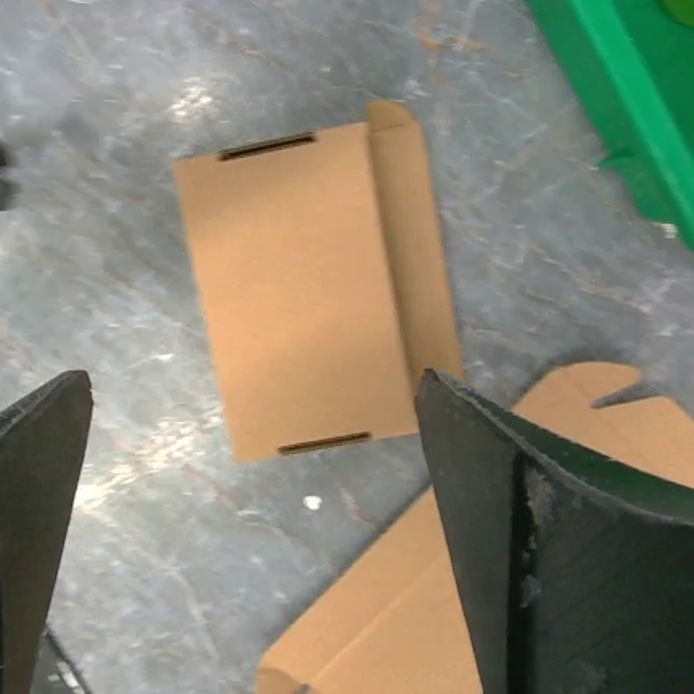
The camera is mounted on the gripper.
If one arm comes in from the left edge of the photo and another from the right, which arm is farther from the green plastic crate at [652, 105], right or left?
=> Left
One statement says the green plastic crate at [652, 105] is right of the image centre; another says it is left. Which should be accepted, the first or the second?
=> The first
